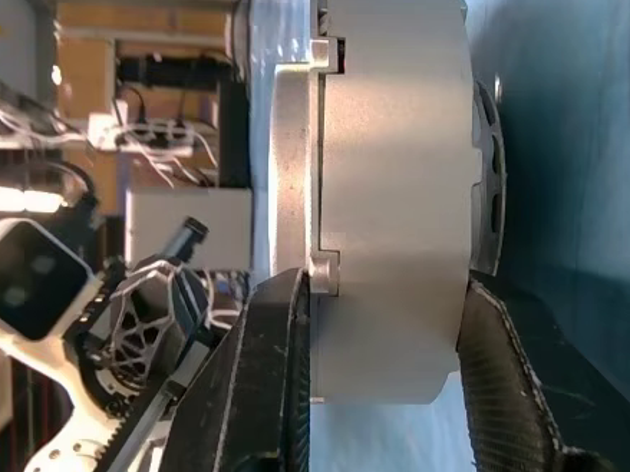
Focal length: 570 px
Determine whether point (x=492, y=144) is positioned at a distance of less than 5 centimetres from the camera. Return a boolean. False
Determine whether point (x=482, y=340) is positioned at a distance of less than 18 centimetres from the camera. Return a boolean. True
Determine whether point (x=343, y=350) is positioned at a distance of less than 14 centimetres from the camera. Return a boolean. True
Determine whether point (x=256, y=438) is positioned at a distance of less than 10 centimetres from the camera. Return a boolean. True
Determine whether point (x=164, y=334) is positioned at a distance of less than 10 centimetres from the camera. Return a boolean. False
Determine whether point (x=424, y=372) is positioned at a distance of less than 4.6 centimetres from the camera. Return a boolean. False
